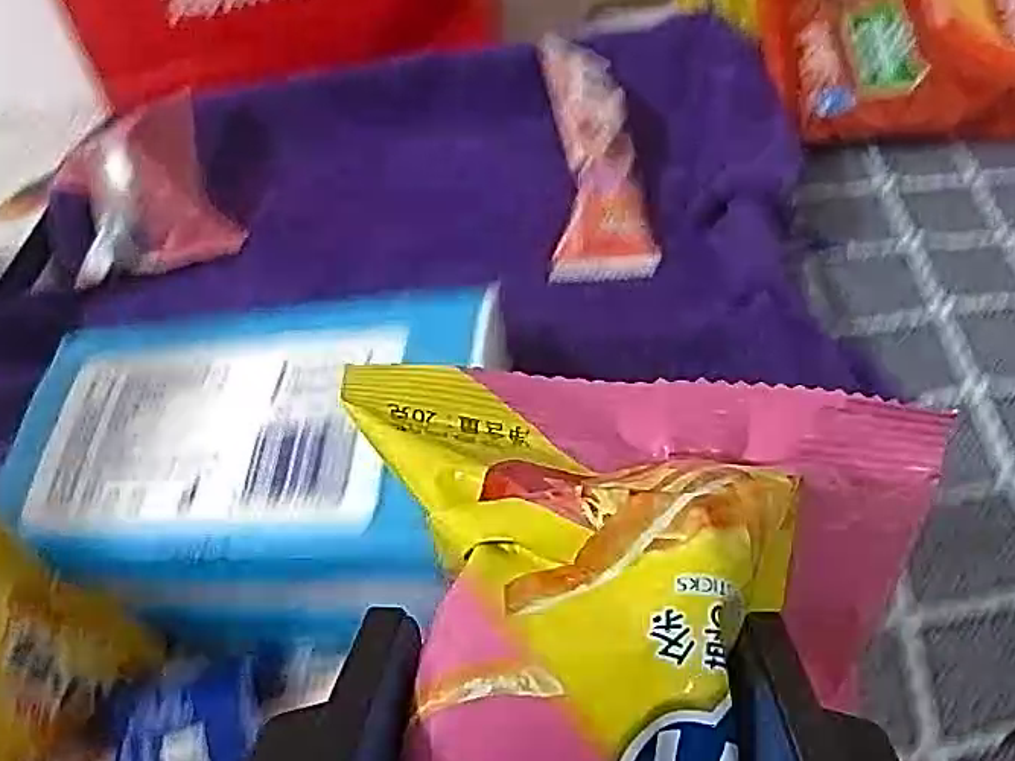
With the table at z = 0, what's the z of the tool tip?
106 mm
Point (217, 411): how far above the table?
55 mm
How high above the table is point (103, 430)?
54 mm
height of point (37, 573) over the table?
43 mm
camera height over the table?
224 mm
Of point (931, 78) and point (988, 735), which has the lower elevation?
Point (988, 735)
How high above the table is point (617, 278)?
0 mm
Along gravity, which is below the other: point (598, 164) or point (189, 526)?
Point (598, 164)
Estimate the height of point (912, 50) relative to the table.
41 mm
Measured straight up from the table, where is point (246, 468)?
54 mm
